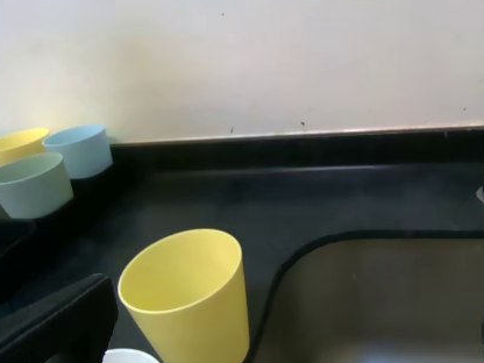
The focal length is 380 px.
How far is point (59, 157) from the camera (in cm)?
44.2
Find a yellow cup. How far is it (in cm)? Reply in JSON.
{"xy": [180, 284], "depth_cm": 26.8}
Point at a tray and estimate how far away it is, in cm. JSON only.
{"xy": [20, 247], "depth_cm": 36.6}
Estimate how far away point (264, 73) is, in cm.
49.5
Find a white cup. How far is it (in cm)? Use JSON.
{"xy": [123, 356], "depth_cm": 17.0}
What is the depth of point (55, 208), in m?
0.415
